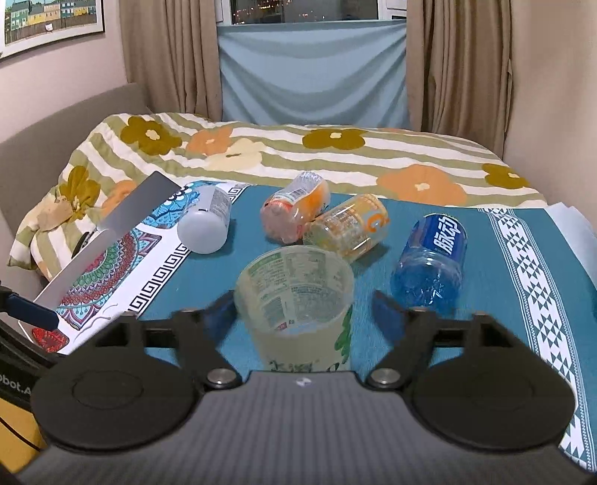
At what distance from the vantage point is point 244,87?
1.47 metres

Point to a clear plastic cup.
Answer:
(298, 299)

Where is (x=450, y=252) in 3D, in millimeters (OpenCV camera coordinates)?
(124, 19, 210)

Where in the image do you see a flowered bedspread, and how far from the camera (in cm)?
[317,149], 101.9 cm

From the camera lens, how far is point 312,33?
1.23 metres

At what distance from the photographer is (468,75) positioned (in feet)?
3.41

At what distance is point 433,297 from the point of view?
8.19 inches

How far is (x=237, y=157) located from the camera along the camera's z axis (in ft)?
3.33

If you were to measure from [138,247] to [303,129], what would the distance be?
98.9 centimetres

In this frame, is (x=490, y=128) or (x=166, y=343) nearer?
(x=166, y=343)

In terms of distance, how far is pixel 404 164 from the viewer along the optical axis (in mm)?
891

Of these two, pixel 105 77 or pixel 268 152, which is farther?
pixel 105 77

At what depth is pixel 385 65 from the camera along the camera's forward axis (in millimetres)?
1261

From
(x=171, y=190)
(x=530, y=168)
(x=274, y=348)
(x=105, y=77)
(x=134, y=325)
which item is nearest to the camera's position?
(x=134, y=325)

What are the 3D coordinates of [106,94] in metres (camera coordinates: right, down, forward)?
(-1.075, -0.735, 1.108)

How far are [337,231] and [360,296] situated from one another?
6.6 centimetres

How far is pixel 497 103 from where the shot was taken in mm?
1042

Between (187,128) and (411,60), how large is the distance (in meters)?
1.20

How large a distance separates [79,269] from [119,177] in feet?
2.60
